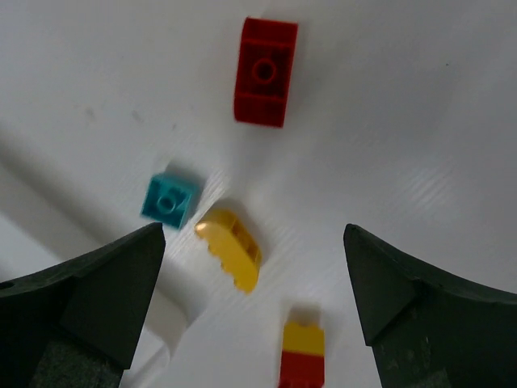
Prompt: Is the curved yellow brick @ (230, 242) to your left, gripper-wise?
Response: yes

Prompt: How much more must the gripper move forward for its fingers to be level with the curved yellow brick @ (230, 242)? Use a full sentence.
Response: Looking down the gripper's axis, the fingertips are behind the curved yellow brick @ (230, 242) by 1.3 inches.

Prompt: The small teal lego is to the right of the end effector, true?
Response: no

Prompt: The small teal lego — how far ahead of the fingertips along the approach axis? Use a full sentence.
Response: Only counting the approach direction, the small teal lego is forward of the fingertip plane by 2.4 inches.

